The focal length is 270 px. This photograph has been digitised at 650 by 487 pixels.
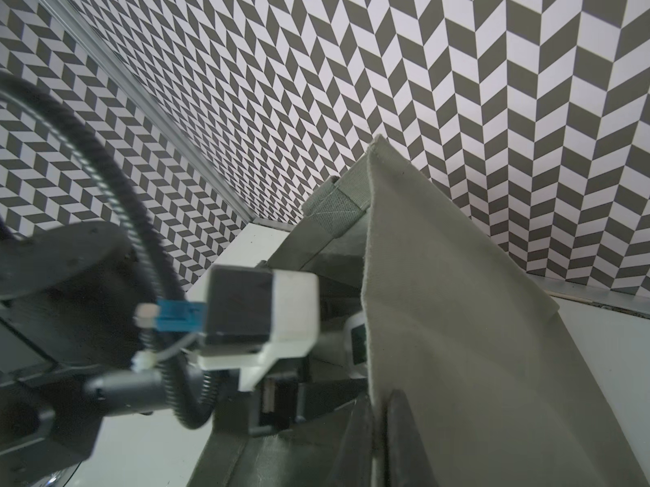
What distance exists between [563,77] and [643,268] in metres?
0.228

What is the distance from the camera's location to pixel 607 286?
301 mm

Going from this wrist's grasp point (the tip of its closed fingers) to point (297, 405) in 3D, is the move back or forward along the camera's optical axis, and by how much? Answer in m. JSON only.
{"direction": "forward", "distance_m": 0.081}

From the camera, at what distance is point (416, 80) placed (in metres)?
0.276

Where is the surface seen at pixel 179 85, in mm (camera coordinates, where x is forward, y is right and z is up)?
(577, -277, 285)

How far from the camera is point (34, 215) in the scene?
62.3 centimetres

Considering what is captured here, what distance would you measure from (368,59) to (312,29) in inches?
2.82

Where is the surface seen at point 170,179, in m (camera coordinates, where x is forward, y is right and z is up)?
(0.772, -0.396, 0.154)

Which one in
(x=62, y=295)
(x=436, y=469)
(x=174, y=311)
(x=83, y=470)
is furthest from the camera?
(x=83, y=470)

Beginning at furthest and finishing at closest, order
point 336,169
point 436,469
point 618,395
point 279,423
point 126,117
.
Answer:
point 126,117
point 336,169
point 618,395
point 279,423
point 436,469

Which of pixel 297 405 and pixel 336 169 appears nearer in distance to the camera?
pixel 297 405

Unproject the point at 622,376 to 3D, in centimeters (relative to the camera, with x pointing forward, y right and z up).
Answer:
(25.6, 32.6, -13.6)

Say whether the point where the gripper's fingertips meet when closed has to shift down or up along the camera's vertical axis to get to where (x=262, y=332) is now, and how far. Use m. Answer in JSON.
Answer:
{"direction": "up", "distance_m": 0.019}

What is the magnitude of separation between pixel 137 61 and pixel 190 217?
1.150 feet

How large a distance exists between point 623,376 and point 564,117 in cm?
26.9

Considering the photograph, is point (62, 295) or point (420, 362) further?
point (62, 295)

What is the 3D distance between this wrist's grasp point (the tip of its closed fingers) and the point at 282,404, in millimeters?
100

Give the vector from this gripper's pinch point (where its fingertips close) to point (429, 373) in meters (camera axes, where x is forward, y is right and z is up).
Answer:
(0.021, 0.029, 0.001)

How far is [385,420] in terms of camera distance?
78 mm

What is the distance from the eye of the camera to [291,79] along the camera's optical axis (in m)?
0.383

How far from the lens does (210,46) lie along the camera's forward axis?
0.435 meters

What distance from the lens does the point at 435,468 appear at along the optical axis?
0.298ft

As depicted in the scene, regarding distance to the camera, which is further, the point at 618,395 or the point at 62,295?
the point at 618,395

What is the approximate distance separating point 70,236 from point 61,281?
29 millimetres

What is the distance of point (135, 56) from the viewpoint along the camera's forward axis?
0.591 m

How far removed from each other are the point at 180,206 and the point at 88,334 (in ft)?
2.321

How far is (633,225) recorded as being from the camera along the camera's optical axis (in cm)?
23.7
